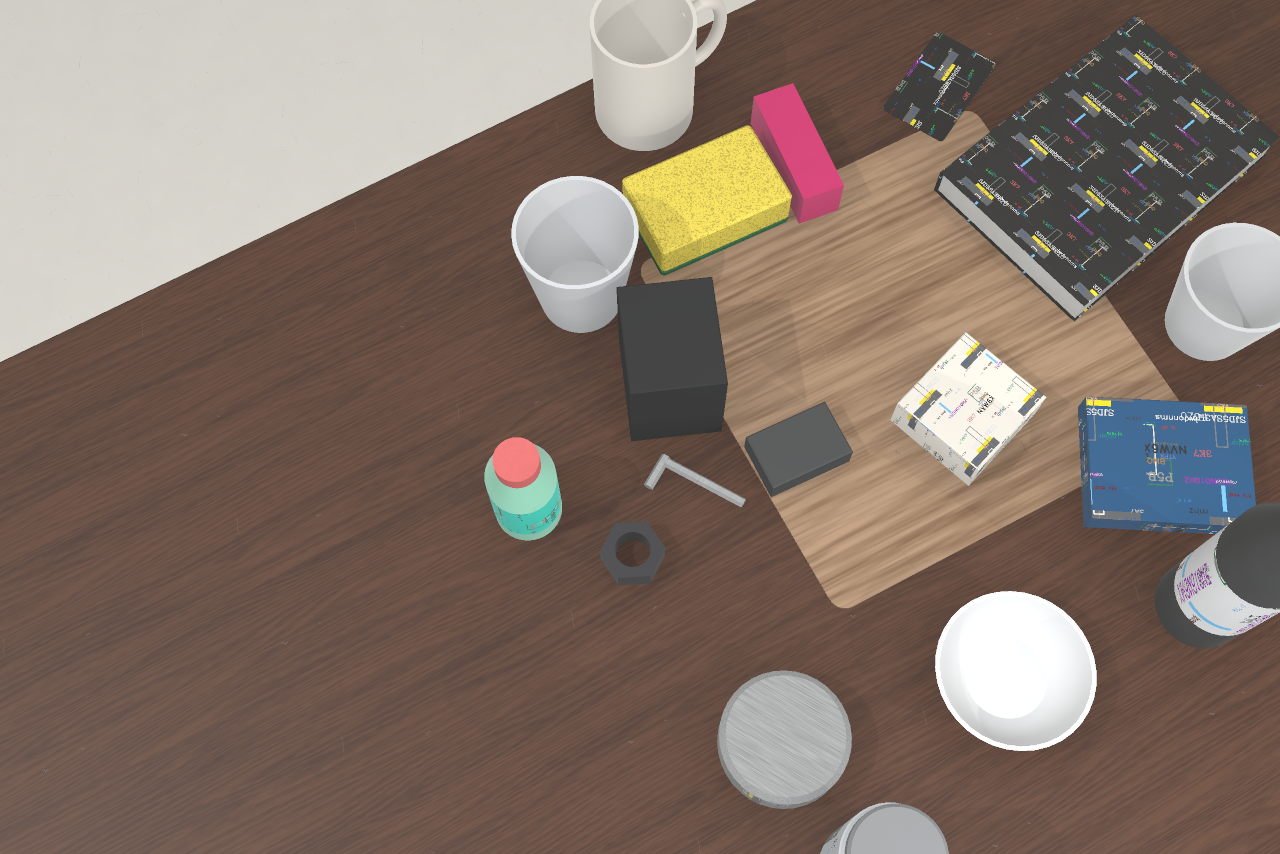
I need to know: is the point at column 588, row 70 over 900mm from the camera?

Yes

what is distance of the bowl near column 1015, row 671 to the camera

976mm

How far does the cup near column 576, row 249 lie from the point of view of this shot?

1072mm

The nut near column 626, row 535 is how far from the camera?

999mm

